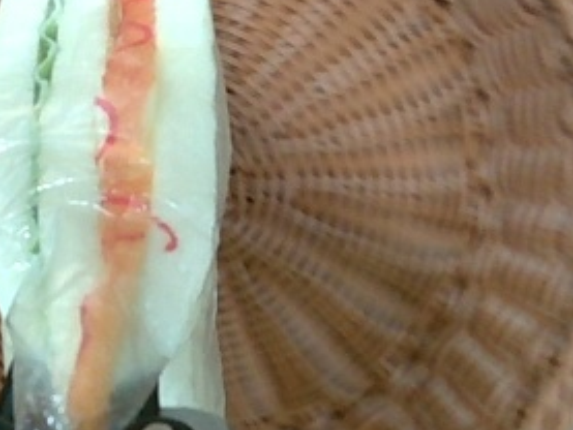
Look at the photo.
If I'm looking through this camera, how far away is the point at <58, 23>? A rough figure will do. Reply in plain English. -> 17 cm from the camera.
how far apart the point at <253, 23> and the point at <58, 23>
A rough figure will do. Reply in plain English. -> I'd say 12 cm.
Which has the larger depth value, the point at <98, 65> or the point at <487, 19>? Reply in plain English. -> Probably the point at <487, 19>.
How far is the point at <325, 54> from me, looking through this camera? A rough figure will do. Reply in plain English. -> Maybe 29 cm.
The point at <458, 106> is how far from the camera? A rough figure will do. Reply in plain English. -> About 29 cm.
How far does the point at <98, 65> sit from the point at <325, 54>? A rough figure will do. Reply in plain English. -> About 13 cm, straight-line.
